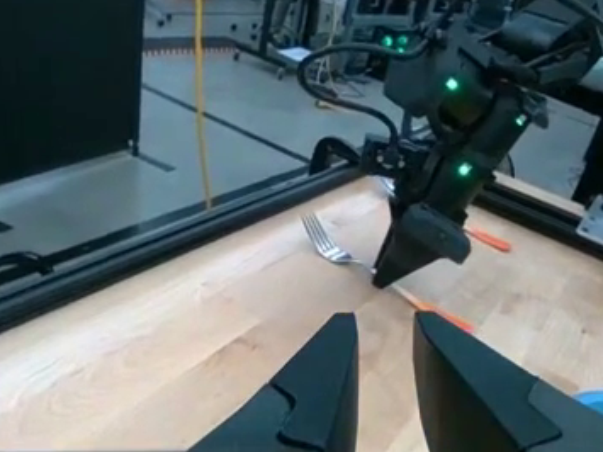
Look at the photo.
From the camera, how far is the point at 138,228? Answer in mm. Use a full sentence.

Seen from the camera, the point at 138,228 lies at a depth of 2389 mm.

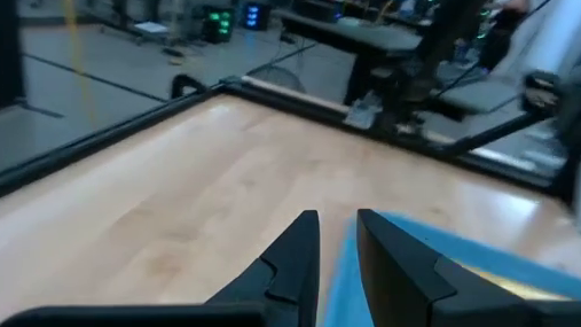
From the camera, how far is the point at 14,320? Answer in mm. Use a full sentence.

Seen from the camera, the point at 14,320 lies at a depth of 37 mm.

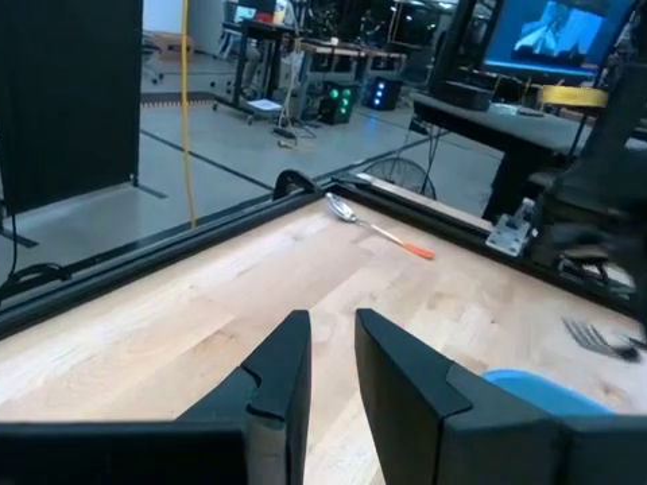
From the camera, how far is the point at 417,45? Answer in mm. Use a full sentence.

Seen from the camera, the point at 417,45 lies at a depth of 5501 mm.

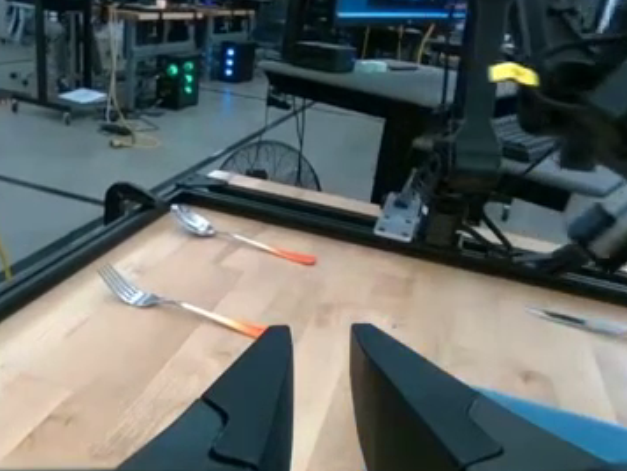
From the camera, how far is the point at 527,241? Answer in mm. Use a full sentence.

Seen from the camera, the point at 527,241 lies at a depth of 873 mm.

